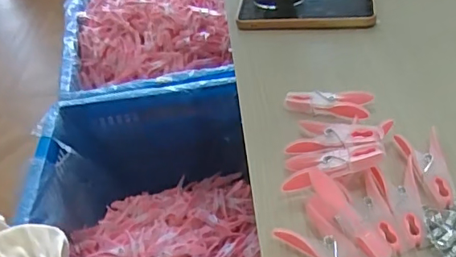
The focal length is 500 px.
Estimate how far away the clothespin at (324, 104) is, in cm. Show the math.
Endpoints: (284, 104), (371, 104)
True span: about 7.8 cm
Apparent span = 371 - 284 = 87 px
Distance = focal length * true span / apparent span = 500 * 7.8 / 87 = 44.8 cm
